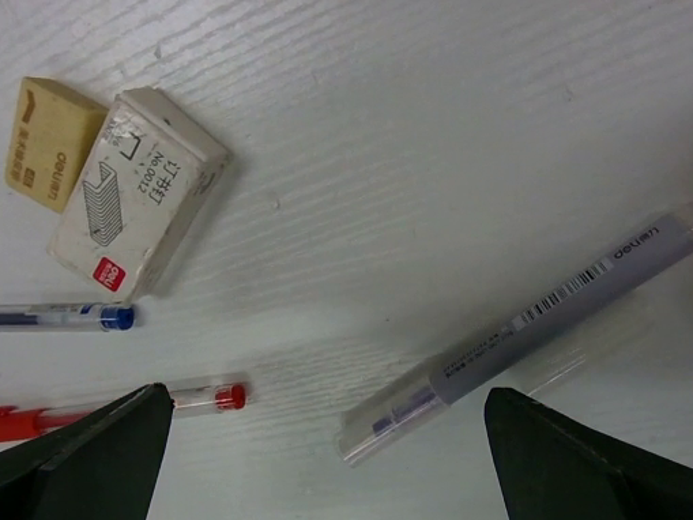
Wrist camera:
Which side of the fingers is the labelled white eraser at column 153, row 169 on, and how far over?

left: 1.8 in

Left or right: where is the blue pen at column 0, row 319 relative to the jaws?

left

